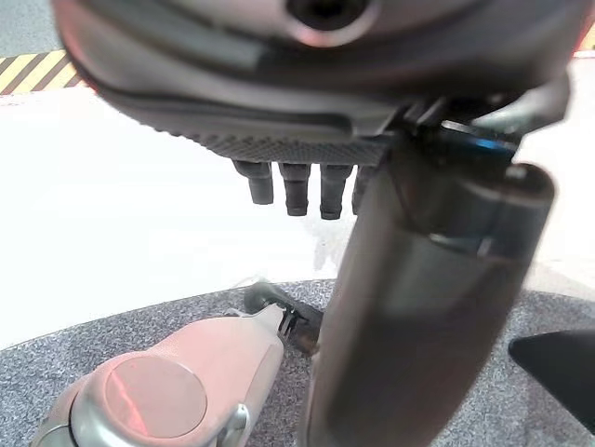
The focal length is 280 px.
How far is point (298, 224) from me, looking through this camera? 21 inches
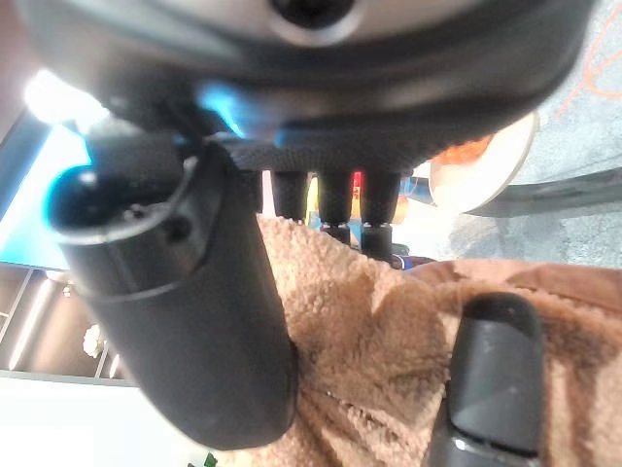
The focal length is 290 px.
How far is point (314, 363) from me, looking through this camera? 3 inches
